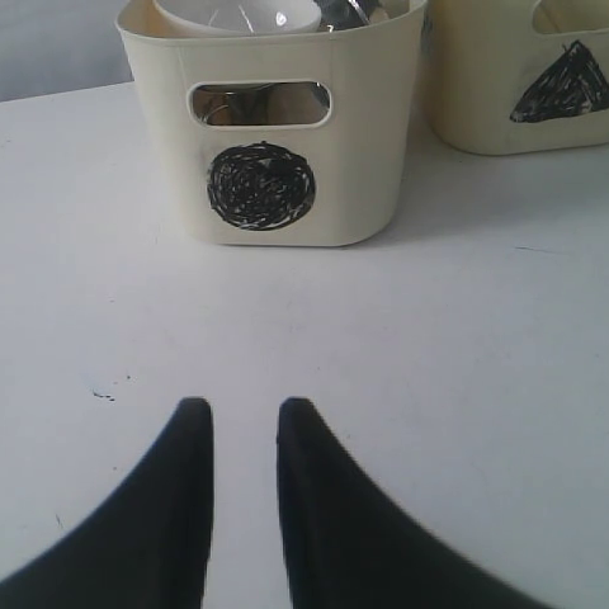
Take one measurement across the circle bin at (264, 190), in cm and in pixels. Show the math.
Real size ≈ 15.9 cm
Edges: (147, 123), (407, 123)
Size in pixels = 407 - 147 = 260 px
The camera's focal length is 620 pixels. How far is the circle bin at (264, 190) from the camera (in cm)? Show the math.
Distance from the camera = focal length × real size / size in pixels = 620 × 15.9 / 260 = 37.9 cm
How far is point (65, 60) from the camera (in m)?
0.74
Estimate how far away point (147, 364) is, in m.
0.37
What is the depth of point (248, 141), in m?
0.37
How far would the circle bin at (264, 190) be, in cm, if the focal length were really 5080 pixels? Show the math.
Distance from the camera = focal length × real size / size in pixels = 5080 × 15.9 / 260 = 310.7 cm
